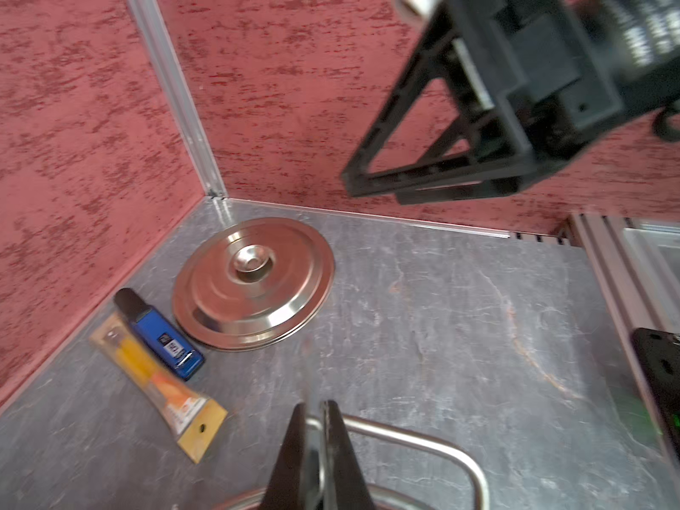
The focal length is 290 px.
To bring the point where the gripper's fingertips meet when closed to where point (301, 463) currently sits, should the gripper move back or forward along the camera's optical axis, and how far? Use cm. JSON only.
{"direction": "back", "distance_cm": 2.8}

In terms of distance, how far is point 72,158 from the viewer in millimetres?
394

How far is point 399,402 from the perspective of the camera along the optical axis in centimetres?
32.8

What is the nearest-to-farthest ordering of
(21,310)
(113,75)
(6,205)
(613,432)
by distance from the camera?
(613,432) < (6,205) < (21,310) < (113,75)

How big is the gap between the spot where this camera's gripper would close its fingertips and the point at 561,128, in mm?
132

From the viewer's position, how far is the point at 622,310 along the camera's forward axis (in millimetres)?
393

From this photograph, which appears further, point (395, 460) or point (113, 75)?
point (113, 75)

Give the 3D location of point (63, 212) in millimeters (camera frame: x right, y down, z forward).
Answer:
(-413, -59, 392)

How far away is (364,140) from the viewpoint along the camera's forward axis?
0.144m

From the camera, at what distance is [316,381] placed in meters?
0.345

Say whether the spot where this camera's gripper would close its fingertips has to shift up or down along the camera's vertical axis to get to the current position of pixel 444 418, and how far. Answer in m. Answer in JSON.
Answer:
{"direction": "down", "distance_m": 0.113}

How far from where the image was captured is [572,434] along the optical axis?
0.303m

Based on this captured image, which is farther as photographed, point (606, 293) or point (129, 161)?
point (129, 161)

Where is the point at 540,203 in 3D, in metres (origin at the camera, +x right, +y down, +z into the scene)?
(0.343, -0.083, 0.524)

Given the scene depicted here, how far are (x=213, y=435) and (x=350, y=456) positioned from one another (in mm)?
311

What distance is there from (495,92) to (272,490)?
12.7cm

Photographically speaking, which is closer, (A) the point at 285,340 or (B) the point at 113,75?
(A) the point at 285,340

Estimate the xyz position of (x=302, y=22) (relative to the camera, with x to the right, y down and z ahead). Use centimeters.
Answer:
(-5.8, -33.0, 42.8)

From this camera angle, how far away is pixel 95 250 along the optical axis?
44.6cm

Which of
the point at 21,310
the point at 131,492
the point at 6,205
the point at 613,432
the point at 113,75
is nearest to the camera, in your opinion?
the point at 131,492

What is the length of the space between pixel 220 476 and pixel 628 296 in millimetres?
535

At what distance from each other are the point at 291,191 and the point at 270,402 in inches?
17.11

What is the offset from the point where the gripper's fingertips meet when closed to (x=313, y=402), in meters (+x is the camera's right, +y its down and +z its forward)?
(-0.023, 0.109, 0.234)

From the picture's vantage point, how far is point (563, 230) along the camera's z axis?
0.539 m

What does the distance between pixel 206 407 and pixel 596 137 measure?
1.238 ft

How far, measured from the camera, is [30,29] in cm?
33.0

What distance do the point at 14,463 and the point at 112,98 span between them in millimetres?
482
